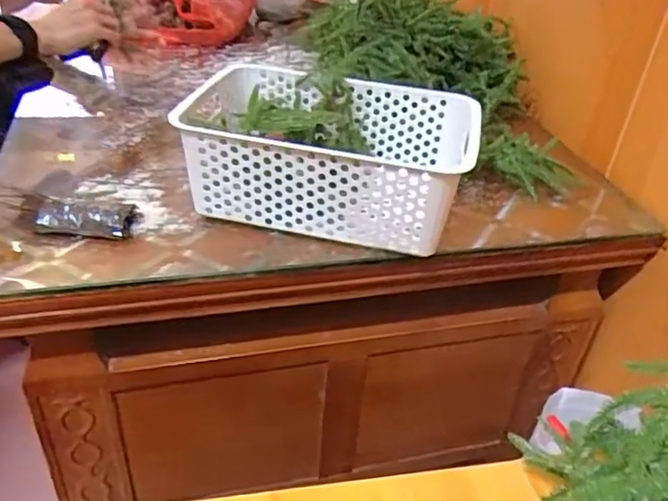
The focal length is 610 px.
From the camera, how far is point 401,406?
0.88m

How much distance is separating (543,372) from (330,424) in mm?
330

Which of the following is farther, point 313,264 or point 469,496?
point 313,264

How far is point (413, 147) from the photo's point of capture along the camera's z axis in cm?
77.9

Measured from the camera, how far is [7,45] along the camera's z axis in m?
0.72

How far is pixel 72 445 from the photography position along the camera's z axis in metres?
0.74

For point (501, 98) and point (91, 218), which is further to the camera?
point (501, 98)

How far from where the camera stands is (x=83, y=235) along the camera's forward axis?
63.6 cm

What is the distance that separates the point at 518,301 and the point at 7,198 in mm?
625

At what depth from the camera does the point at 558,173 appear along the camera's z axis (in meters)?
0.83

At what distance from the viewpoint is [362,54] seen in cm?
94.4

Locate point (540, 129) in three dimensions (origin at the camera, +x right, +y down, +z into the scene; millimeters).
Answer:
(373, -220, 1097)

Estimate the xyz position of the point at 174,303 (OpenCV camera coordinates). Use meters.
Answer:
(-0.164, 0.054, 0.623)

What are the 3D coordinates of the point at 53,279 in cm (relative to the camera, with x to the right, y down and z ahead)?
(-27.5, 2.9, 59.5)

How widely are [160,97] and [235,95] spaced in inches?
10.87

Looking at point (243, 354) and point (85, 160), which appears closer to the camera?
point (243, 354)

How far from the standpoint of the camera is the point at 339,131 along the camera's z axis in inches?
29.70

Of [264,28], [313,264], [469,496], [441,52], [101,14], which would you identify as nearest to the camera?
[469,496]

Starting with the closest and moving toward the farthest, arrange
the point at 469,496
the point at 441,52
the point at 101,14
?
the point at 469,496, the point at 101,14, the point at 441,52

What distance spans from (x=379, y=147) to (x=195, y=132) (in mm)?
267

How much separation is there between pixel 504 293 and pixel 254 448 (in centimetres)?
40.4

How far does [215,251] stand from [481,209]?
0.34 m

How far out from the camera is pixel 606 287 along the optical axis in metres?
0.82
